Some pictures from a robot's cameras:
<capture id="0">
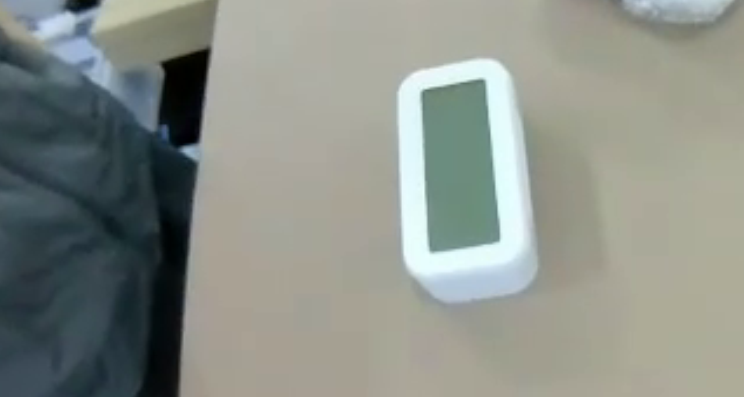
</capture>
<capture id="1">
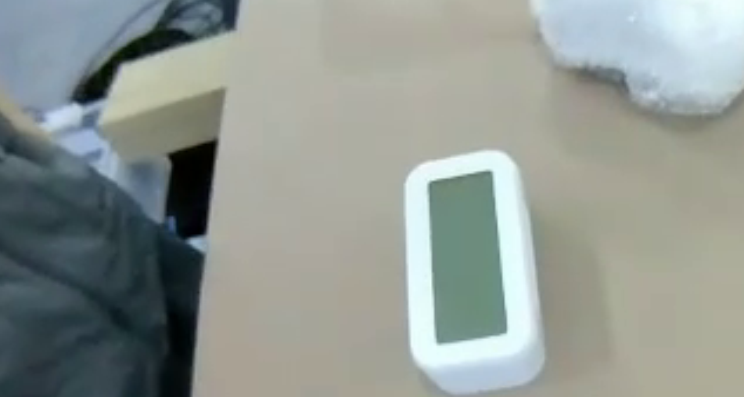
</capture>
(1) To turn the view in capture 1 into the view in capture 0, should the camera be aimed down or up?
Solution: Down
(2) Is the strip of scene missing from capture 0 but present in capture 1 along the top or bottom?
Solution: Top
